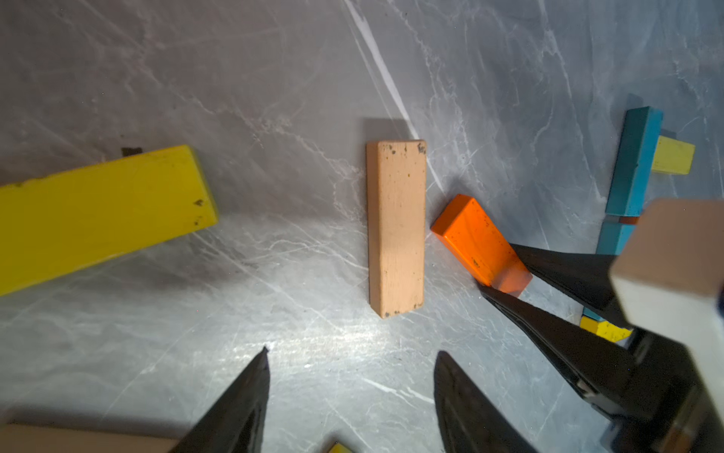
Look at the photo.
Which has more distance from the camera: the yellow block located at x=81, y=216 or the orange block located at x=464, y=227?
Answer: The orange block.
What would you say the width of the rectangle located at x=396, y=159 is?
Answer: 3.2 cm.
How wide do my fingers need to spread to hold the orange block located at x=464, y=227?
Answer: 3.2 cm.
Longest side of the rectangle located at x=396, y=159 — how long?
Answer: 8.7 cm.
Give an estimate of the distance between the rectangle located at x=396, y=159 and the yellow block located at x=81, y=216.
Answer: 12.2 cm.
